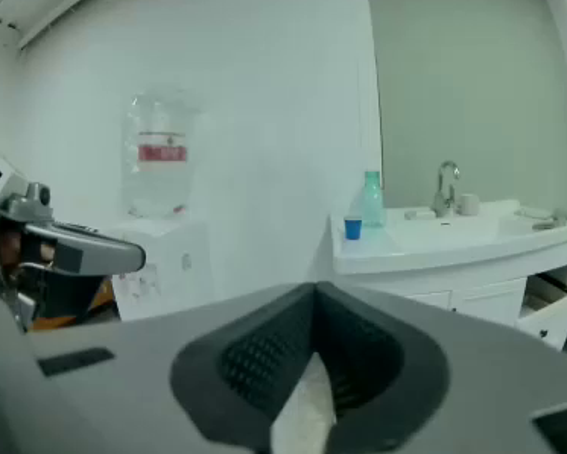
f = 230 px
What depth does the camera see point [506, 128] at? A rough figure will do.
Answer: 90 centimetres
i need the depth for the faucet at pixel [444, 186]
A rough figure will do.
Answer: 88 centimetres
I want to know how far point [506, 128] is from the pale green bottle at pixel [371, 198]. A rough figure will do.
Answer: 105 centimetres
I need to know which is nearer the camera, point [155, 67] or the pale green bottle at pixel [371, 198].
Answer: the pale green bottle at pixel [371, 198]
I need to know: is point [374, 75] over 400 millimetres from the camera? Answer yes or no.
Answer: yes
